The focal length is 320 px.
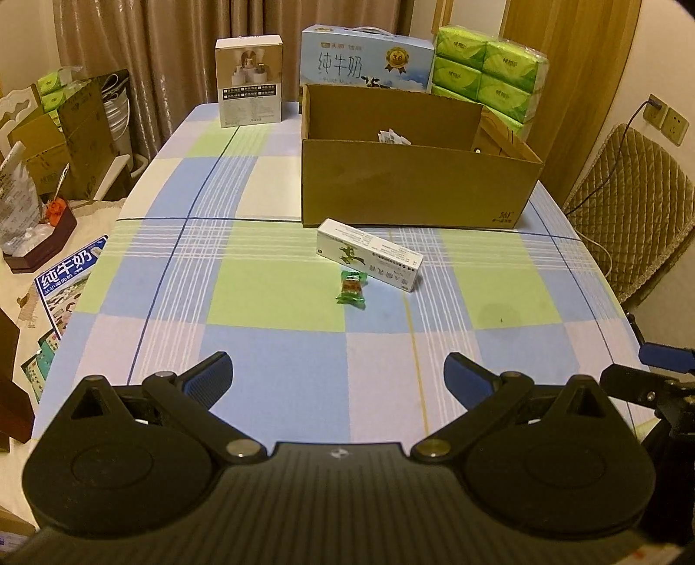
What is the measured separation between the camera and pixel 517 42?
22.35 inches

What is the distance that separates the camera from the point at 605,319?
36.2 cm

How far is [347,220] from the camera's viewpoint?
1.408ft

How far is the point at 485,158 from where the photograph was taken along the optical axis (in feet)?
1.18

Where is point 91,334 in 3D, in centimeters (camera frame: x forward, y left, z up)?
(28.8, 28.5, -6.6)

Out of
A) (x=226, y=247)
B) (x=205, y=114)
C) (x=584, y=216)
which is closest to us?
(x=226, y=247)

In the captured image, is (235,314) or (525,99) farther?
(525,99)

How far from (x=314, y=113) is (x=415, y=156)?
0.782 ft

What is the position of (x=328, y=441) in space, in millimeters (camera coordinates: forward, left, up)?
(254, 10, -143)

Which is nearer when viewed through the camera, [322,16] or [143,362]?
[143,362]

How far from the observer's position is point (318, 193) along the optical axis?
1.277 feet

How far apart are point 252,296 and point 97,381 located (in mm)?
278

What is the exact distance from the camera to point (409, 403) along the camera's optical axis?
28.2 centimetres

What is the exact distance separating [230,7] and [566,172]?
153.4cm

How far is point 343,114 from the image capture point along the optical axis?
510 mm

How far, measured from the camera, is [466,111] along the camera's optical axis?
509 millimetres

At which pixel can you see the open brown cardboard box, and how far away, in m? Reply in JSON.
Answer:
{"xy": [417, 191], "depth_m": 0.398}

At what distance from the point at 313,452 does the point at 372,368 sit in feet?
0.84

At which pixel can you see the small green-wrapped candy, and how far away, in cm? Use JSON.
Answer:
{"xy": [353, 288], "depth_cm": 35.3}
